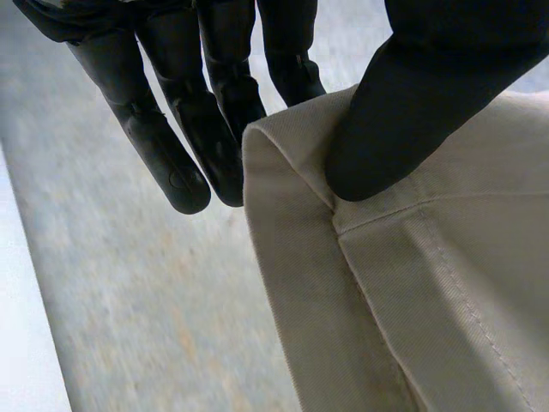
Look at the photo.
### Point [71, 275] vs point [357, 21]: is the first one nearer the camera?
[A] Yes [B] No
A

### How far is point [178, 249] from where the picture was taken?
[A] 13 inches [B] 28 inches
B

### So how far is point [71, 275] from point [169, 269]?
[A] 14 inches [B] 3 inches [C] 5 inches [D] 8 inches
D

